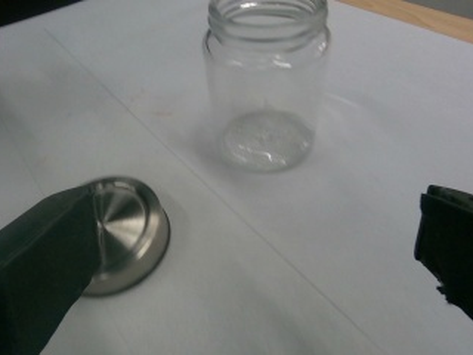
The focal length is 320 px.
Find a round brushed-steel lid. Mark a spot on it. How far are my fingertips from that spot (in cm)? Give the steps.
Where the fingertips would meet: pixel (252, 196), depth ≈ 11.2 cm
Round brushed-steel lid: pixel (130, 216), depth ≈ 18.8 cm
Forward = object depth - fingertip depth = 18.8 - 11.2 = 7.6 cm
Right of the fingertips ≈ -6.5 cm
Down from the fingertips ≈ 1.7 cm
Total distance = √(forward² + right² + down²) = √(7.6² + (-6.5)² + 1.7²) = 10.1 cm
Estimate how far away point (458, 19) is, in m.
0.381
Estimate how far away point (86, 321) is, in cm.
16.9
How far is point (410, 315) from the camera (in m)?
0.159
